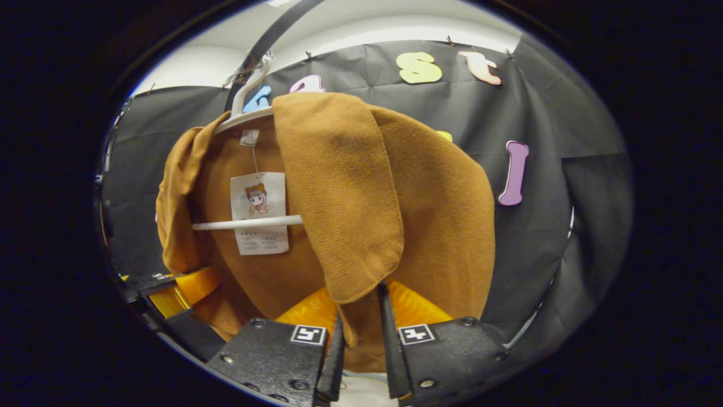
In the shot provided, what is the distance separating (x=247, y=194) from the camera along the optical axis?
0.414 ft

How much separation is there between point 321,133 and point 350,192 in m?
0.035

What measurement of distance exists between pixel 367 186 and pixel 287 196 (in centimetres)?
7.9

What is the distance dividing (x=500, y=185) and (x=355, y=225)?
0.701 metres

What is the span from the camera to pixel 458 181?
0.097m

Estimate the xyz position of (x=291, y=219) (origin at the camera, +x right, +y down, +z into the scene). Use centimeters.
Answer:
(-5.5, 1.0, 13.1)

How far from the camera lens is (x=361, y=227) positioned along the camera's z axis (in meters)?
0.085

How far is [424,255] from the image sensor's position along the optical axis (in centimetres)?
11.8

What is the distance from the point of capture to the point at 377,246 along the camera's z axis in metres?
0.090

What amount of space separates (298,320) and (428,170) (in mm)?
121

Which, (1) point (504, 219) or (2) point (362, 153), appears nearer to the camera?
(2) point (362, 153)

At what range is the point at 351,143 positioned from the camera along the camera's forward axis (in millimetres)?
84

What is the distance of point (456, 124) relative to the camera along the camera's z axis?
0.560 meters

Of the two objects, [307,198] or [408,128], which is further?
[408,128]

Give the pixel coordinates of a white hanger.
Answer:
[248,224]

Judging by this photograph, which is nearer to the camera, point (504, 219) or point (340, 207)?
point (340, 207)

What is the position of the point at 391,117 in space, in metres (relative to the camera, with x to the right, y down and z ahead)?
(0.016, -0.061, 0.096)

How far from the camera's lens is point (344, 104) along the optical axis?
0.281 feet
